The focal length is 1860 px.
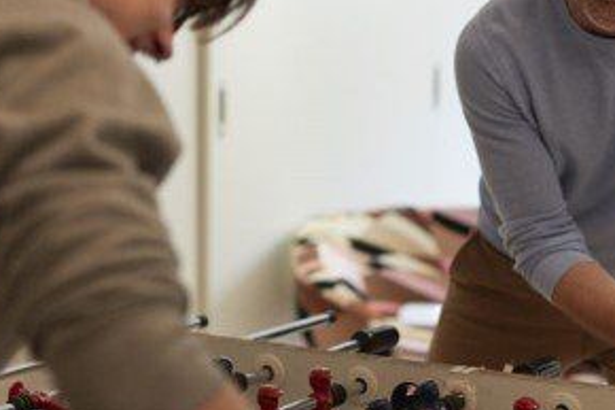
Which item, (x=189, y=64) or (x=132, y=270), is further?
(x=189, y=64)

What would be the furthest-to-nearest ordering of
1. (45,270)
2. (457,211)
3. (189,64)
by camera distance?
(457,211) > (189,64) > (45,270)

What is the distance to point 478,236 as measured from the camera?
314 cm

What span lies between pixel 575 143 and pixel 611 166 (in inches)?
3.2

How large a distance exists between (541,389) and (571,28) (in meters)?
0.72

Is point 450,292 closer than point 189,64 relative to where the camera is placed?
Yes

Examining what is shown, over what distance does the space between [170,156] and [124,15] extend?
0.62 ft

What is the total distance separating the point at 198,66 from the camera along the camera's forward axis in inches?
190

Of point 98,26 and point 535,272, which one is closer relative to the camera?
point 98,26

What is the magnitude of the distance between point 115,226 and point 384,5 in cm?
452

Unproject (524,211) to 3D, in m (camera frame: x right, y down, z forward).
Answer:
(0.32, 0.01, 2.77)

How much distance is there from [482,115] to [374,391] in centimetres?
59

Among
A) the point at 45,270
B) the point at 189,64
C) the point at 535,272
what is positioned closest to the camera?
the point at 45,270

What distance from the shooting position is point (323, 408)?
2.30 meters

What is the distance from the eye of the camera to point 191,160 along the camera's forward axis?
4.80 m

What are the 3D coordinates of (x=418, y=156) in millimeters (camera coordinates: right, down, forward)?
(354, -155, 5899)

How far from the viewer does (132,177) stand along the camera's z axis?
1184mm

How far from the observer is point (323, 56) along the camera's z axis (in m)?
5.34

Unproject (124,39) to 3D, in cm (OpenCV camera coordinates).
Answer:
(-14, -12, 140)

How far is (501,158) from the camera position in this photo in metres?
2.81

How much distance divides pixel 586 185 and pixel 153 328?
180cm

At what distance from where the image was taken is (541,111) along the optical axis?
282 cm

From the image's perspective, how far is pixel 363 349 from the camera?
2.59 meters
